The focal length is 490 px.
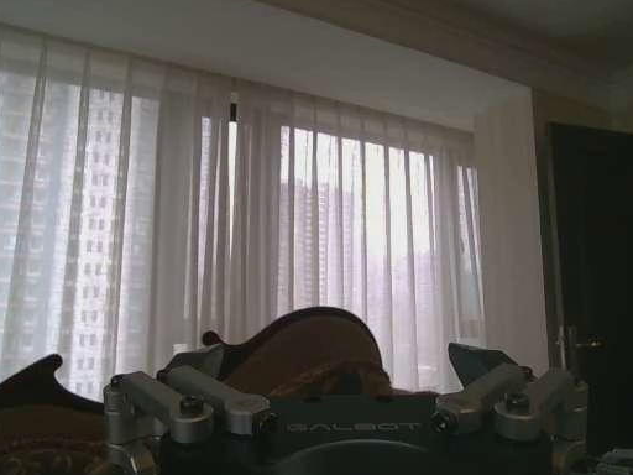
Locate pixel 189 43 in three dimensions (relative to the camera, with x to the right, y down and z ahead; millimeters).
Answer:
(-570, -871, 2182)

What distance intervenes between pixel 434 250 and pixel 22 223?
7.705 feet

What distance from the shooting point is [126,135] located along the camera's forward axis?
238.8 cm

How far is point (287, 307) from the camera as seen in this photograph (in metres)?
2.670

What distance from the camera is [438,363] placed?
10.117 ft

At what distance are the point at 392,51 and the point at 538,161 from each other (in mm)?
937

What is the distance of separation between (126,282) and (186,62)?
1107mm

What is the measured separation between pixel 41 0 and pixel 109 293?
124.9cm

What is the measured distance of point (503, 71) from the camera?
2.430 metres

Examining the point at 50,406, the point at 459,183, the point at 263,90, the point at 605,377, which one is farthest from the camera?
the point at 459,183

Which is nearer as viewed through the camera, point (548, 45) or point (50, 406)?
point (50, 406)

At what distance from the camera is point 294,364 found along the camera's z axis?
6.331ft

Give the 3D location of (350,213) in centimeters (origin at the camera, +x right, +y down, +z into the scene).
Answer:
(20.6, -14.8, 296.1)

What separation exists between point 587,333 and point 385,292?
1117mm

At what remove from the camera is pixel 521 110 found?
2549mm

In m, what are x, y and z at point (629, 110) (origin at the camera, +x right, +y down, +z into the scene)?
(1.760, -0.712, 2.735)

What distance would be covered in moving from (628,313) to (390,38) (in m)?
1.732

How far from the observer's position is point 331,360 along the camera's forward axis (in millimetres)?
2013

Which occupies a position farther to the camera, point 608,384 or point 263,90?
point 263,90

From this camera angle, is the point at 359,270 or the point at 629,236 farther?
the point at 359,270

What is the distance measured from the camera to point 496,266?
8.715 feet

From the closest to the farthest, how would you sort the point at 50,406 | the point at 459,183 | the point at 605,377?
1. the point at 50,406
2. the point at 605,377
3. the point at 459,183

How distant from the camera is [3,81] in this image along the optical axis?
85.40 inches
